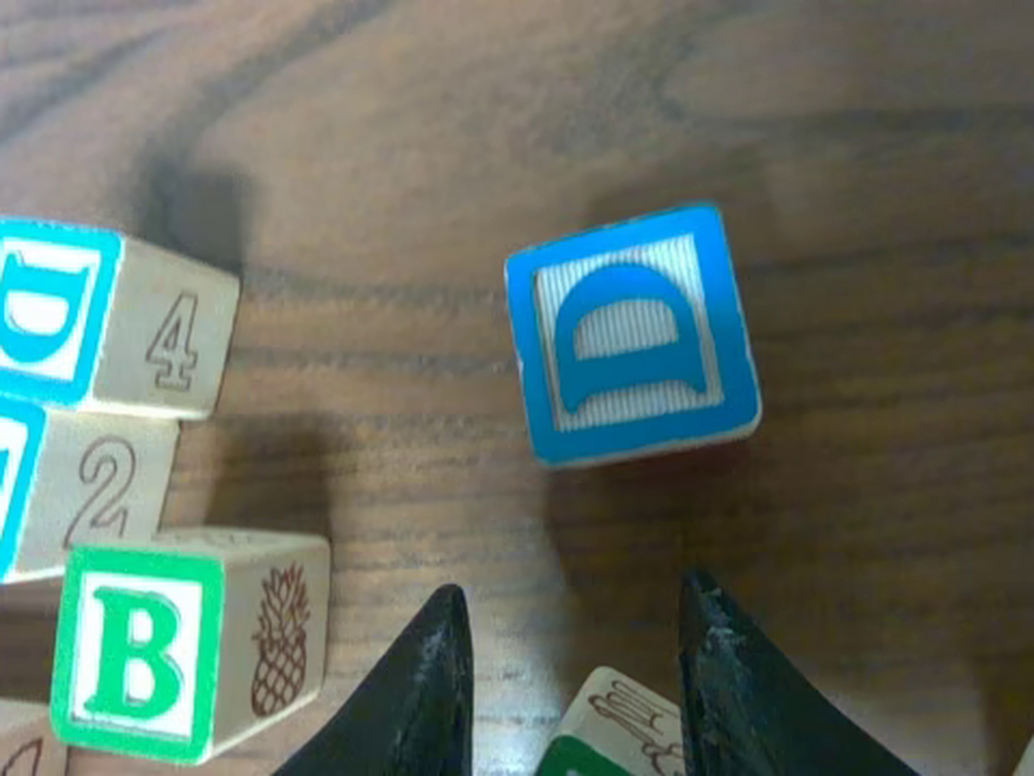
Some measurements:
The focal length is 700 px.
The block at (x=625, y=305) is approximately 0.03 meters in width.
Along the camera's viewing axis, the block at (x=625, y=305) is 0.09 meters out.
